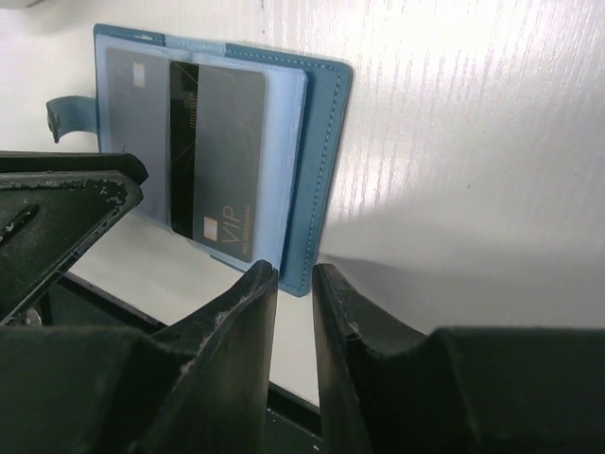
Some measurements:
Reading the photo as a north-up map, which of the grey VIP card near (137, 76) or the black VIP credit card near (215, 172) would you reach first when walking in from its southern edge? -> the black VIP credit card
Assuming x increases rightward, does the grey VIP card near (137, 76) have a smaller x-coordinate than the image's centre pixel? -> yes
